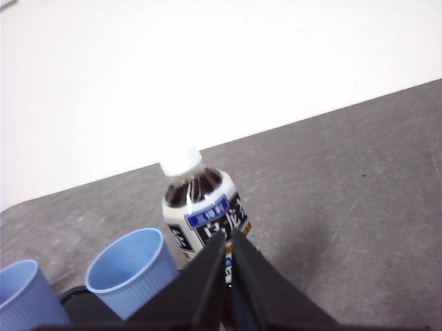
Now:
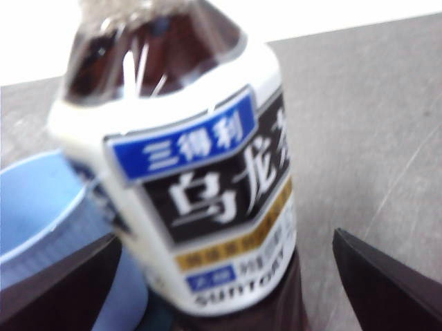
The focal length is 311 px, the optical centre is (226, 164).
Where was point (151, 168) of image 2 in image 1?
[198, 223]
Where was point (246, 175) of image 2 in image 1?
[228, 222]
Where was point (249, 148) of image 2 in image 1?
[227, 213]
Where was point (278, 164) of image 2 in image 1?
[241, 217]
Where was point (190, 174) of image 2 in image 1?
[210, 223]
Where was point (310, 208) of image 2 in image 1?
[290, 247]
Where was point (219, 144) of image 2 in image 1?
[217, 213]
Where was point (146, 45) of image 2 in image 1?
[192, 187]
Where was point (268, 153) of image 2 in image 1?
[235, 214]
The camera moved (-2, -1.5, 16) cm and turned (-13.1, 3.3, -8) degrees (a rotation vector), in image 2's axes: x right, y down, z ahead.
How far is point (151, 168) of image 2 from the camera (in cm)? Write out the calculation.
Match in image 1: (198, 223)
Lens distortion: small
Corrected for the turn = (198, 223) rotated by (13.1, -3.3, 8) degrees = (177, 146)
Disparity in x = 177 - 151 = 26 px
Pixels from centre = 177 - 226 = -49 px
Depth = (focal length × move right - pixels from centre × move ahead) / disparity = (311 × (-2) - (-49) × 16) / 26 = (-622 - (-784)) / 26 = 162 / 26 = 6.2 cm
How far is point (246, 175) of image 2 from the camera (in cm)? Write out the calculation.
Match in image 1: (228, 222)
Lens distortion: small
Corrected for the turn = (228, 222) rotated by (13.1, -3.3, 8) degrees = (207, 149)
Disparity in x = 207 - 246 = -39 px
Pixels from centre = 207 - 226 = -19 px
Depth = (focal length × move right - pixels from centre × move ahead) / disparity = (311 × (-2) - (-19) × 16) / (-39) = (-622 - (-304)) / (-39) = -318 / (-39) = 8.2 cm
